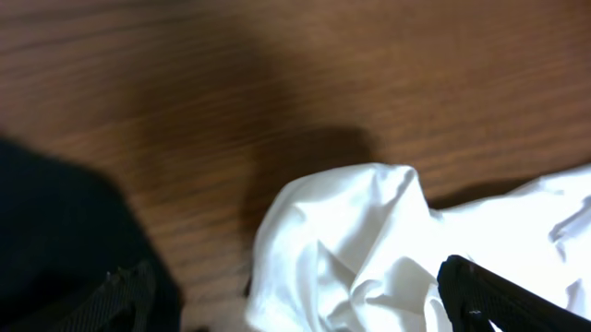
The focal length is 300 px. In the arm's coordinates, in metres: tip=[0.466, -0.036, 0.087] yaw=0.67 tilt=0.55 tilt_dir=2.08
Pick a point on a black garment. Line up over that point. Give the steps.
Black garment: at (72, 238)
Where the gripper would land: (283, 239)
Offset right in the image ≈ -0.118 m
Offset up in the image ≈ -0.001 m
Image right, in the arm's axes = (cos(yaw), sin(yaw)) = (cos(0.67), sin(0.67)) = (0.784, 0.621)
Image up, in the arm's axes = (-sin(yaw), cos(yaw)) = (-0.621, 0.784)
Move = offset right × image right + offset up × image up = -0.118 × (0.784, 0.621) + (-0.001) × (-0.621, 0.784) = (-0.092, -0.074) m
New position = tip + move = (0.466, -0.036) + (-0.092, -0.074) = (0.374, -0.110) m
Length of the move = √((-0.092)² + (-0.074)²) = 0.118 m
Lined up before moving (within 0.02 m)? 0.118 ≥ 0.02, so no
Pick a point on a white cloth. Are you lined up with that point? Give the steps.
White cloth: at (355, 243)
Where the gripper would land: (283, 239)
Offset right in the image ≈ 0.042 m
Offset up in the image ≈ -0.004 m
Image right, in the arm's axes = (cos(yaw), sin(yaw)) = (cos(0.67), sin(0.67)) = (0.784, 0.621)
Image up, in the arm's axes = (-sin(yaw), cos(yaw)) = (-0.621, 0.784)
Move = offset right × image right + offset up × image up = 0.042 × (0.784, 0.621) + (-0.004) × (-0.621, 0.784) = (0.035, 0.023) m
New position = tip + move = (0.466, -0.036) + (0.035, 0.023) = (0.501, -0.013) m
Length of the move = √(0.035² + 0.023²) = 0.042 m
Lined up (within 0.02 m)? 0.042 ≥ 0.02, so no
